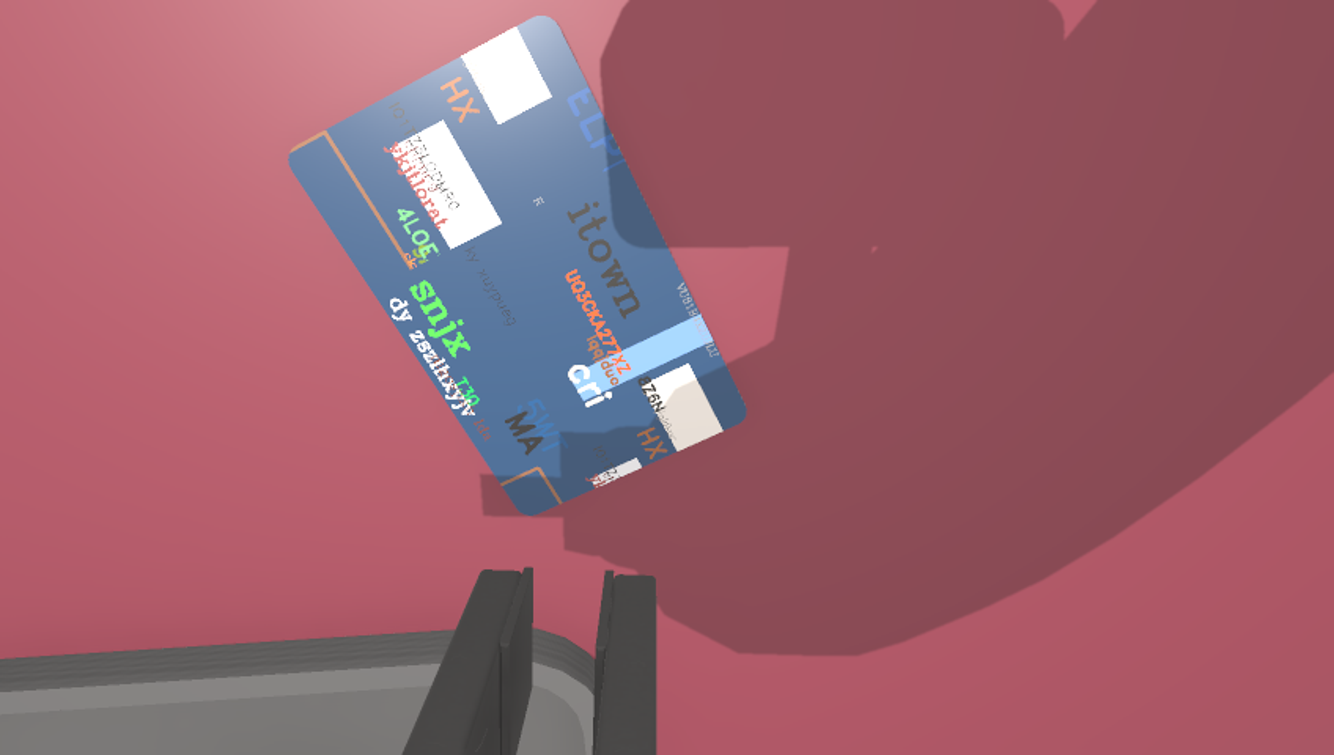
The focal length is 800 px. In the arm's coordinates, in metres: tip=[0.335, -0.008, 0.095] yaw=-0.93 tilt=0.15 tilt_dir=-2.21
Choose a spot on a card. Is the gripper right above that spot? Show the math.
Card: at (524, 268)
Where the gripper would land: (584, 449)
Error right in the picture ≈ -0.011 m
Error up in the picture ≈ 0.038 m
Picture right, in the arm's axes = (cos(yaw), sin(yaw)) = (cos(-0.93), sin(-0.93)) = (0.598, -0.802)
Picture up, in the arm's axes = (-sin(yaw), cos(yaw)) = (0.802, 0.598)
Move = error right × picture right + error up × picture up = -0.011 × (0.598, -0.802) + 0.038 × (0.802, 0.598) = (0.024, 0.032) m
Goal = tip + move = (0.335, -0.008) + (0.024, 0.032) = (0.359, 0.024) m
Distance to move = √(0.024² + 0.032²) = 0.040 m
Lined up (within 0.02 m)? 0.040 ≥ 0.02, so no
